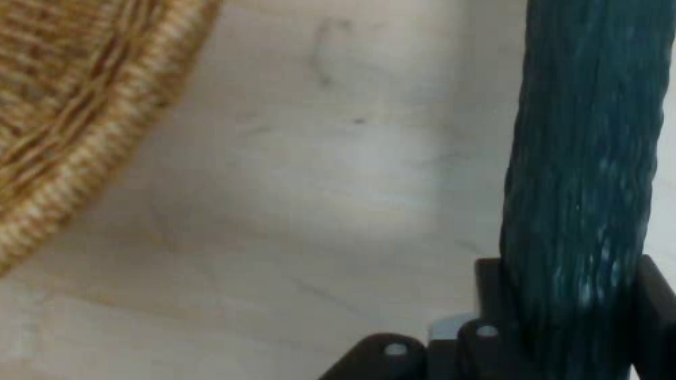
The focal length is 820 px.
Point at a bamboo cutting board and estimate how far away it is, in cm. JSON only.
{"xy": [338, 156], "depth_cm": 23.6}
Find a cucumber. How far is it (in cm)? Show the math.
Position in the image: (595, 116)
Opposite edges: (512, 142), (656, 158)
Size in the image = √((656 - 512)² + (158 - 142)²) = 145 px
Actual size ≈ 3.1 cm
Distance from the camera = focal length · actual size / size in the image = 820 · 3.1 / 145 = 17.5 cm
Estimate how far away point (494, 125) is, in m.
0.238
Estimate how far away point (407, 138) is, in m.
0.237
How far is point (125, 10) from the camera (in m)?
0.236
